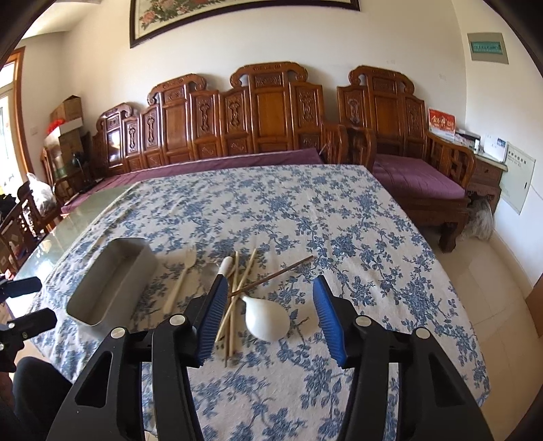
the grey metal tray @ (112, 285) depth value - 322 millimeters
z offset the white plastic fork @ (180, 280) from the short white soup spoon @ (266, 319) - 87 millimeters
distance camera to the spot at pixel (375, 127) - 1171 millimeters
